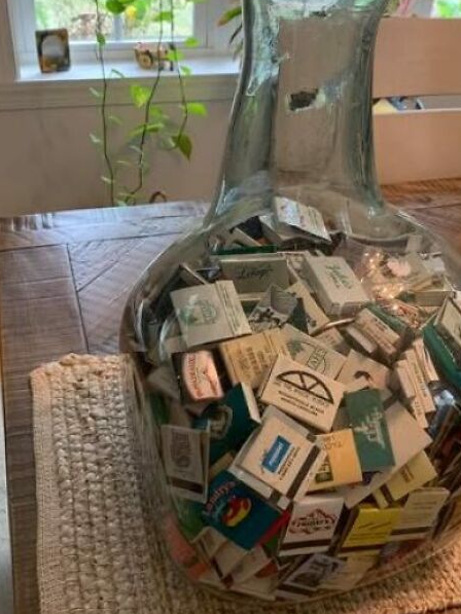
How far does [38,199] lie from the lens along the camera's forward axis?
210cm

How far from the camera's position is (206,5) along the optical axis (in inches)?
82.5

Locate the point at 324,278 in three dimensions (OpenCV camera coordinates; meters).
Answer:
(0.07, -0.02, 0.53)

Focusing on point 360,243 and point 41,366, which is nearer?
point 360,243

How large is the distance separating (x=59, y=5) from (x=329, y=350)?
1.81 meters

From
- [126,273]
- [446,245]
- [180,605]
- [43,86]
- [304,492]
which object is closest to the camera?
[304,492]

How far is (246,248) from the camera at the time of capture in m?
0.58

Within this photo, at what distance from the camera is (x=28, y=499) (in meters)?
0.60

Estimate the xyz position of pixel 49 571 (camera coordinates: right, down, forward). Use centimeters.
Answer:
(-13, 19, 55)

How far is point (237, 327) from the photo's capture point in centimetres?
49

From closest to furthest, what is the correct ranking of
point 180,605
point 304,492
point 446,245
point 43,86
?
point 304,492
point 180,605
point 446,245
point 43,86

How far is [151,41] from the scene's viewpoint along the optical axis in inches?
83.3

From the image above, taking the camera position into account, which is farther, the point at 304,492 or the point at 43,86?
the point at 43,86

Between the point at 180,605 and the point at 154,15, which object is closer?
the point at 180,605

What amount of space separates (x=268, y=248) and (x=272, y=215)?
0.12ft

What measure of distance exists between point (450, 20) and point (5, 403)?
93cm

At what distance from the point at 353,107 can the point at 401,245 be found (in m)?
0.11

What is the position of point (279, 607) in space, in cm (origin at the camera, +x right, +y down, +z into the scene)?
(3, 21, 52)

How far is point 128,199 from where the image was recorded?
83.5 inches

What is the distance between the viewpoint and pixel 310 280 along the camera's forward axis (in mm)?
534

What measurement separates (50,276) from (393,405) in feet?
1.72

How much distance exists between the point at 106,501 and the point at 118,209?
534 mm

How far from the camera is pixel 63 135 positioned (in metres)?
2.04
